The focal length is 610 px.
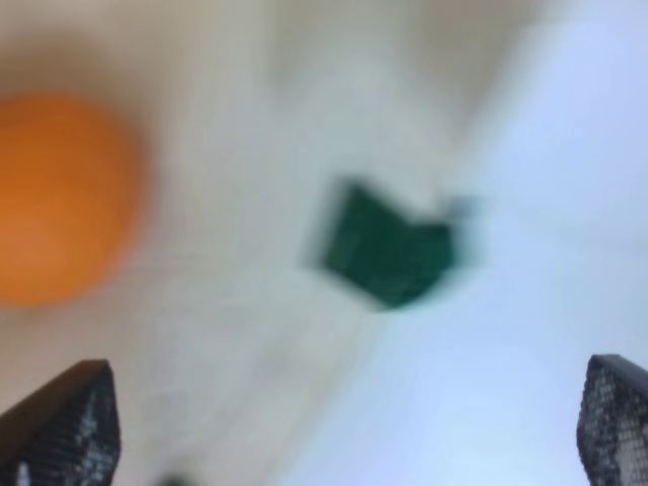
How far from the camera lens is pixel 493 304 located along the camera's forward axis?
9.51 inches

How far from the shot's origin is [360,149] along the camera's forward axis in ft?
0.803

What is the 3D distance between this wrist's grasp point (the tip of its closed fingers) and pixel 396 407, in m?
0.139

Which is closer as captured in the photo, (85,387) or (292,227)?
(85,387)

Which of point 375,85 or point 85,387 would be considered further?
point 375,85

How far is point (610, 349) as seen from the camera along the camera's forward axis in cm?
23.5

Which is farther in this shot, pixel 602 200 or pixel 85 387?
pixel 602 200

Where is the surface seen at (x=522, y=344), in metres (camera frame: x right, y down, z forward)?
(0.079, 0.038, 0.241)

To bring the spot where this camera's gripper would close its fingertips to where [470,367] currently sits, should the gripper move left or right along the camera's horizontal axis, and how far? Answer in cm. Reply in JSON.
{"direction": "right", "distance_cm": 5.5}

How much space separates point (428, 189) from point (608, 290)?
0.077m

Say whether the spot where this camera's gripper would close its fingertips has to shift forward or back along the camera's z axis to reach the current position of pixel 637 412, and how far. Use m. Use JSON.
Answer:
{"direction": "back", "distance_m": 0.020}

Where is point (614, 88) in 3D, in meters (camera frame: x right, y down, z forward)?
(0.108, -0.059, 0.228)

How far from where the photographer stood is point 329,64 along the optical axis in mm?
242

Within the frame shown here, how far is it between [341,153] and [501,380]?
11.0cm

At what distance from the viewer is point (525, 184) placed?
0.236m

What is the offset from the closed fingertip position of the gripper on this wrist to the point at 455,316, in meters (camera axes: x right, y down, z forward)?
(0.049, -0.003, 0.125)

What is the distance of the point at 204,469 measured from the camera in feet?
0.880

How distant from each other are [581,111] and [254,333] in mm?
156

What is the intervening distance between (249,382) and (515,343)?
111mm

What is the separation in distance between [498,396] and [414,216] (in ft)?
0.259

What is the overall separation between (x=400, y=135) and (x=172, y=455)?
0.168 metres

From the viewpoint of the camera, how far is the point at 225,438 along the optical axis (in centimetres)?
26.5

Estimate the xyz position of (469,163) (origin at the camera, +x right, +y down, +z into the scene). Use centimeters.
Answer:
(5.8, -3.3, 23.9)

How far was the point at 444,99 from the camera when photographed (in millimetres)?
239

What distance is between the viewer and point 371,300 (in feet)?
0.819
